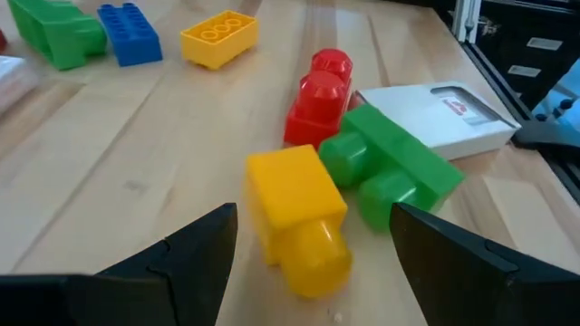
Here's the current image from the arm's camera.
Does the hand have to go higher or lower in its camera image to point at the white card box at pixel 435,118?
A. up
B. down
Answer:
A.
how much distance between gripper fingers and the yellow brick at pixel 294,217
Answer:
9 mm
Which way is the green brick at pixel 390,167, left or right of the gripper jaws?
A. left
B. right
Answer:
B.
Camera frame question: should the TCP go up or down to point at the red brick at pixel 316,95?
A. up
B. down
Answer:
A.
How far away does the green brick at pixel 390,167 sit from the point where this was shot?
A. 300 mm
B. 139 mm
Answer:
B.
